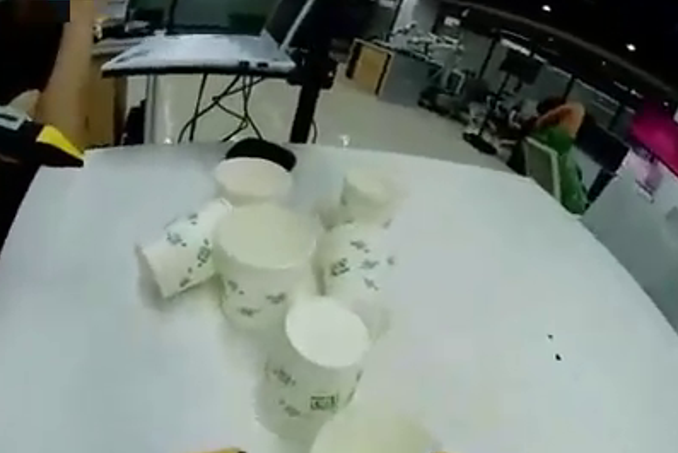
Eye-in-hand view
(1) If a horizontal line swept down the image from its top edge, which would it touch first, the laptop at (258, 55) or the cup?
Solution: the laptop
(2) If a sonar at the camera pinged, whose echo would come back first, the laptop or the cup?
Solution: the cup
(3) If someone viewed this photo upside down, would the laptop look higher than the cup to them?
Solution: no
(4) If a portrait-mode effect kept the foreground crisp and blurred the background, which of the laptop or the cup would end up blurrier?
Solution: the laptop
